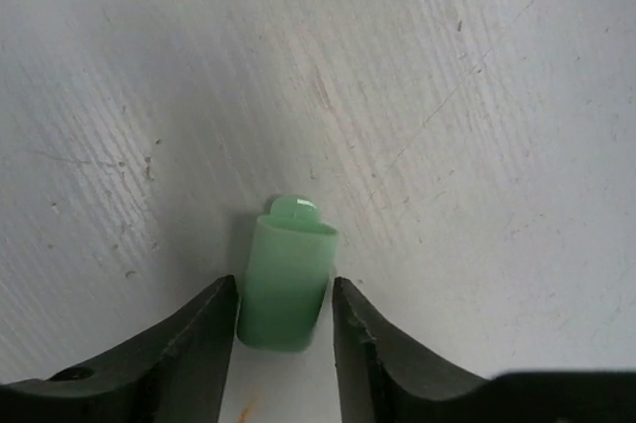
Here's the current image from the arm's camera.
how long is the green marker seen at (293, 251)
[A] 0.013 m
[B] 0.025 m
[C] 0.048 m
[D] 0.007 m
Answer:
[C] 0.048 m
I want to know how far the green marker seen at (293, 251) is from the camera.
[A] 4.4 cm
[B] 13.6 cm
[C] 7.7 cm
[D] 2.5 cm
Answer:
[B] 13.6 cm
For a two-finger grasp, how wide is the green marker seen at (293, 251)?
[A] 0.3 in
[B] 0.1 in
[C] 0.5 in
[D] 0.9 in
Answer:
[D] 0.9 in
